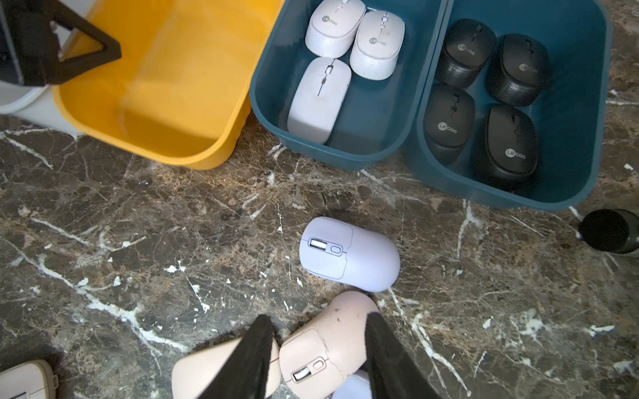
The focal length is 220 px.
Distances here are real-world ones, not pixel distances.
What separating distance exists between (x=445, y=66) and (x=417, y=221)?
18.1cm

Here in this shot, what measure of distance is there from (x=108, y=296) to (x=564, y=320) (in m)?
0.50

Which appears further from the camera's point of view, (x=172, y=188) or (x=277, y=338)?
(x=172, y=188)

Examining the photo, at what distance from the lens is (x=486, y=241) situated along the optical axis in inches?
10.09

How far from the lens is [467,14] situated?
0.28 m

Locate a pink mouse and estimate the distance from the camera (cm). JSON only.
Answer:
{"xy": [328, 344], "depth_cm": 20.5}

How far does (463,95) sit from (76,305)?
496mm

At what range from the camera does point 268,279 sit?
0.829 ft

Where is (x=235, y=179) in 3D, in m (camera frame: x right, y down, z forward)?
(-0.101, -0.022, 0.275)

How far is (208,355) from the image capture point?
221mm

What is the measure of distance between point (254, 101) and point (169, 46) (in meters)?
0.19

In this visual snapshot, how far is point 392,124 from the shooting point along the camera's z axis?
0.27 m

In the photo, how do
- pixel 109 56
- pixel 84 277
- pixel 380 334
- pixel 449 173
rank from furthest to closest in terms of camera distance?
pixel 84 277 > pixel 109 56 > pixel 449 173 > pixel 380 334

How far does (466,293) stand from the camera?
246mm

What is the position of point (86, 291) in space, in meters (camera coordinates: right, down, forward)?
(-0.262, 0.098, 0.253)

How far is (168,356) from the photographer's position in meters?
0.24

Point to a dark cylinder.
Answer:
(608, 230)

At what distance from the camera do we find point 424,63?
0.23 meters

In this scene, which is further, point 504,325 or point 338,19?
point 338,19
